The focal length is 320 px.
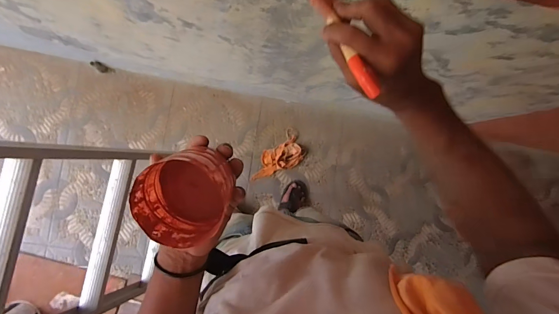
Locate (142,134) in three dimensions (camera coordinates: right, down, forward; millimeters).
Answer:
(-610, -100, 1425)

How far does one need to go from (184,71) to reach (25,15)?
0.569m

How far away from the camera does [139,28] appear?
88.4cm

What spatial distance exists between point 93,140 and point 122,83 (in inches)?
10.93

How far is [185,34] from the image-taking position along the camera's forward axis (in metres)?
0.864

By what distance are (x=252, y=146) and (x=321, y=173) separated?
34.4cm

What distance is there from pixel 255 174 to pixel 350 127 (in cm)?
49.3

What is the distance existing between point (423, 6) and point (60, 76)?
1.486 metres

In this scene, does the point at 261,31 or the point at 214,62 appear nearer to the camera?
the point at 261,31

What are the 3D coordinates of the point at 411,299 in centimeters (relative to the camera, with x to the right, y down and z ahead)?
(11.7, 12.6, 28.5)

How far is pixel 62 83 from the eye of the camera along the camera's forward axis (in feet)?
4.640

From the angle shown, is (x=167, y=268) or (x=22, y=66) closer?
(x=167, y=268)

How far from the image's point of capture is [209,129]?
146.1cm

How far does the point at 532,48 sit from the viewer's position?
611 mm

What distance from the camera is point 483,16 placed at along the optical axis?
21.43 inches

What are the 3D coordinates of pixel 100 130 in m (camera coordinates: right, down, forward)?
(-0.782, -0.115, 1.405)

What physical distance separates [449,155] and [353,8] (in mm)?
204

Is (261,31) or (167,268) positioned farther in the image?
(261,31)

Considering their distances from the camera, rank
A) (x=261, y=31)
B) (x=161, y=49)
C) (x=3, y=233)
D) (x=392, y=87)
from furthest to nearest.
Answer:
1. (x=161, y=49)
2. (x=261, y=31)
3. (x=3, y=233)
4. (x=392, y=87)

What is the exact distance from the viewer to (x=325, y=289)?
328 mm

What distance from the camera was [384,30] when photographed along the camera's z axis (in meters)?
0.319

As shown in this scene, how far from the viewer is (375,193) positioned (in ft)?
4.970

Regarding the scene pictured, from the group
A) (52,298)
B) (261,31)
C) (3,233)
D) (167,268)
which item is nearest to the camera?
(167,268)
